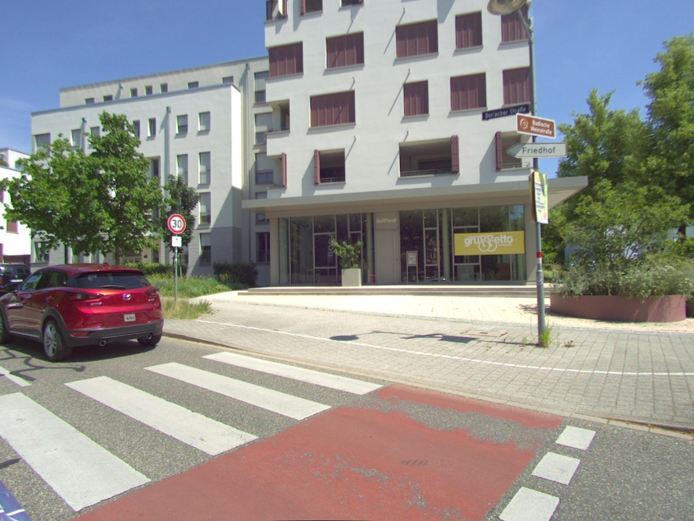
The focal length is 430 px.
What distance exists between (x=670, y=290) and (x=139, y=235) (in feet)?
52.1

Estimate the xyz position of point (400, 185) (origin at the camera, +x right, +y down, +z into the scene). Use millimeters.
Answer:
(2531, -3517, 21006)

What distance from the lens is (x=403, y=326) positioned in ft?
33.6

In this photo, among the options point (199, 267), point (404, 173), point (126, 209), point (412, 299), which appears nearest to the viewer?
point (126, 209)

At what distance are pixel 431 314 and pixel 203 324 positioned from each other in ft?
20.3

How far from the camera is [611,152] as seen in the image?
3152cm

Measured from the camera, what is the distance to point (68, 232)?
48.5 feet

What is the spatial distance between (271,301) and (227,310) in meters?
3.41

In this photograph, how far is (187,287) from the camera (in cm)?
2069

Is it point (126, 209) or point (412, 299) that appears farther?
point (412, 299)

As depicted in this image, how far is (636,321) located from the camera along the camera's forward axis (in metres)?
10.5

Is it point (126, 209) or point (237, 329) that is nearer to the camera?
point (237, 329)

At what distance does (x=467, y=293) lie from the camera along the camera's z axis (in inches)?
664

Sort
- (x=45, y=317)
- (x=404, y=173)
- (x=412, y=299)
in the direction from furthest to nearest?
(x=404, y=173), (x=412, y=299), (x=45, y=317)

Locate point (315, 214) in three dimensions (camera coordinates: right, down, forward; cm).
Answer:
(-159, -228, 2180)

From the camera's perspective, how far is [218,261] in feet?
98.7

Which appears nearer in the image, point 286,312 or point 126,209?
point 286,312

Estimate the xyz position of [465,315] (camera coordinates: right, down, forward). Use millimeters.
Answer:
(3212, 1461, 12006)

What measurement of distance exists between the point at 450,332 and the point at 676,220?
6.52 metres

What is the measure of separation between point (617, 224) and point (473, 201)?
9121 millimetres

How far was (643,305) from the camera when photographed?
1046 centimetres

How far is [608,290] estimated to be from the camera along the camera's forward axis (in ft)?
36.5

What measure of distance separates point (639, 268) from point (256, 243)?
24.6 meters
